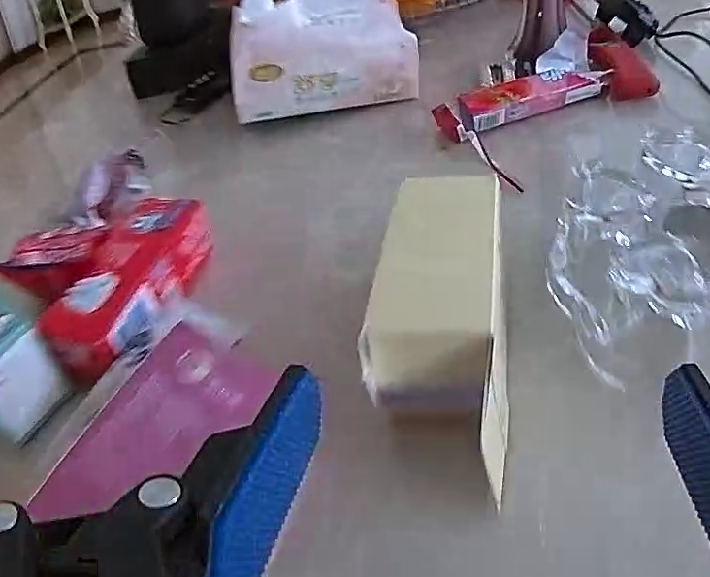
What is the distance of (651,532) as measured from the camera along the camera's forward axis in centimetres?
16.4

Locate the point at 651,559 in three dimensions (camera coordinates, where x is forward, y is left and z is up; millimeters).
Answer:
(158, -88, -89)

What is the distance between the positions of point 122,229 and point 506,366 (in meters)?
0.211

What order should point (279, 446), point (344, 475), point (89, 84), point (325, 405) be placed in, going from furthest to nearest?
point (89, 84) > point (325, 405) > point (344, 475) > point (279, 446)

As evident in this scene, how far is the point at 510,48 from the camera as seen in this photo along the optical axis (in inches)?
17.39

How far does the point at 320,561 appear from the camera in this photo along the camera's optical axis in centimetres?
18.8

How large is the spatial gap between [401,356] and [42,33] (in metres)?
3.719

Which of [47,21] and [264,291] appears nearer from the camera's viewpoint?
[264,291]

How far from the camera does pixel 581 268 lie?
0.240 m

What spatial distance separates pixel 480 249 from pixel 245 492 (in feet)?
0.497

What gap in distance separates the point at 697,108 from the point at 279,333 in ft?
1.021

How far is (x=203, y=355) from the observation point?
21.9 cm

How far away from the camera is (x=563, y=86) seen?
0.366 meters

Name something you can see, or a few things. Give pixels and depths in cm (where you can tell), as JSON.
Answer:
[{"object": "tissue pack", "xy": [321, 56], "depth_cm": 39.0}, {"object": "red toothpaste box", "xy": [530, 100], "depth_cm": 36.2}, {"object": "yellow box", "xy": [442, 294], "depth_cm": 20.3}, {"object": "pink flat pack", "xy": [166, 420], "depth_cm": 20.1}, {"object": "clear glass dish", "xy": [699, 255]}]

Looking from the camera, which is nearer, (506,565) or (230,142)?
(506,565)

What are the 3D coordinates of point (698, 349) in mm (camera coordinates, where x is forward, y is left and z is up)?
(200, -130, -27)

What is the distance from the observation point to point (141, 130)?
494 mm

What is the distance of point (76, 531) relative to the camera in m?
0.080
